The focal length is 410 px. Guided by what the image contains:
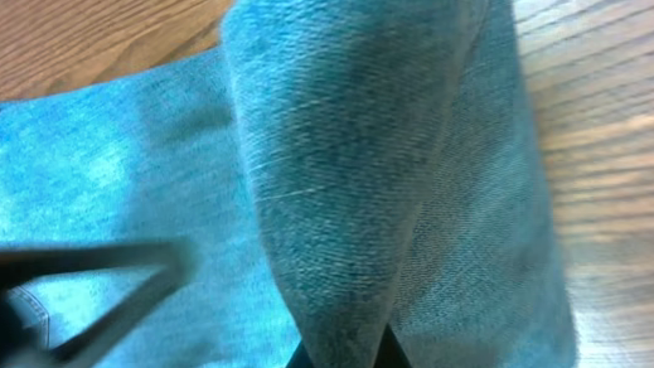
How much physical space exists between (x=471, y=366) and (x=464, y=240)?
0.185ft

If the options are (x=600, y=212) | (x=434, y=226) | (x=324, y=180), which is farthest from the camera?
(x=600, y=212)

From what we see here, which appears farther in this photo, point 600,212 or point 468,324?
point 600,212

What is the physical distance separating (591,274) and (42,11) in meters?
0.372

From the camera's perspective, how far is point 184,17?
24.4cm

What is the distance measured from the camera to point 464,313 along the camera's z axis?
0.160 m

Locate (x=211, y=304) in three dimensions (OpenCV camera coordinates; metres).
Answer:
(-0.076, 0.079, 0.272)

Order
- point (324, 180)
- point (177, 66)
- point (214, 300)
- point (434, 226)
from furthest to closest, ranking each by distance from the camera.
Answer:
1. point (214, 300)
2. point (177, 66)
3. point (434, 226)
4. point (324, 180)

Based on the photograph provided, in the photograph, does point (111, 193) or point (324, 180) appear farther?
point (111, 193)

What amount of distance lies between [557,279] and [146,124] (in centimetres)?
24.6

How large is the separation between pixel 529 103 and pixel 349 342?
148mm

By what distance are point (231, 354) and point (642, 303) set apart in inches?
9.58

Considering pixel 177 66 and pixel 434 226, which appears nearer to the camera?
pixel 434 226

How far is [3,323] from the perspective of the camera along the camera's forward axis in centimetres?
15.1

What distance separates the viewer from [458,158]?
0.151m

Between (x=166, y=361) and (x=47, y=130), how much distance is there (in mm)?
182

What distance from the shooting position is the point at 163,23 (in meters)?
0.251

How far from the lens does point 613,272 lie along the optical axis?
0.617 ft

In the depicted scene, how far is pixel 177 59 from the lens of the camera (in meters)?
0.253

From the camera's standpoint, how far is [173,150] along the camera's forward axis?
0.835 feet

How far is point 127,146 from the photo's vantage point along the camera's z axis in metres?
0.266

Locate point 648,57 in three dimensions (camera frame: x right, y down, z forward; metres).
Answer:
(0.134, -0.053, 0.163)

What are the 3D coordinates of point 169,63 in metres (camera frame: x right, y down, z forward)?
(-0.094, -0.072, 0.250)
